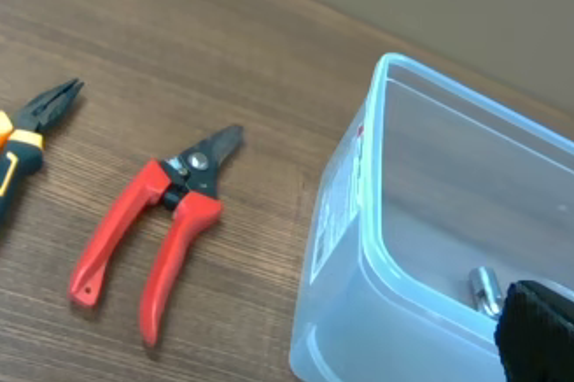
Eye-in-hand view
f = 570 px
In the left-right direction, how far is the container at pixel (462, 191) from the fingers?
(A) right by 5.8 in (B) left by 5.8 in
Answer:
A
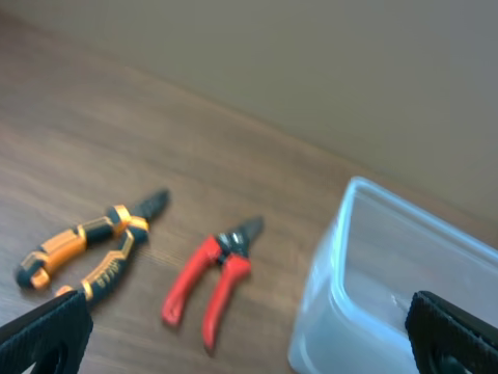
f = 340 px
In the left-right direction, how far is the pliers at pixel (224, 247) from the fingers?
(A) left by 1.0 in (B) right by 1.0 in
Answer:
A
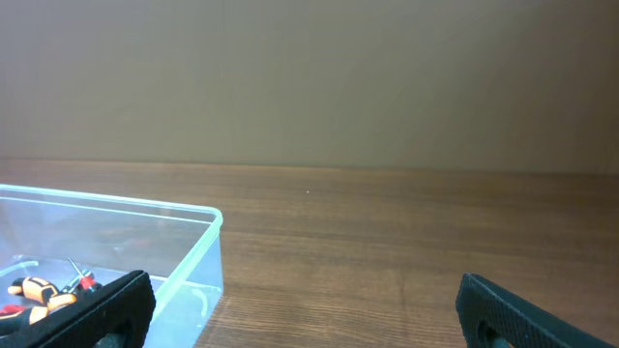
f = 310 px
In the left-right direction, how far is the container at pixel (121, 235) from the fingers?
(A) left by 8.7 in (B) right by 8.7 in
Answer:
A
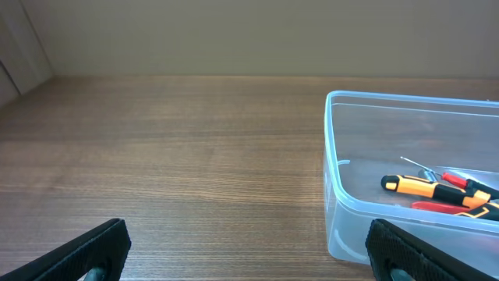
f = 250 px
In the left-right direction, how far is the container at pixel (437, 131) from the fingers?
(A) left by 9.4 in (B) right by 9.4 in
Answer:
B
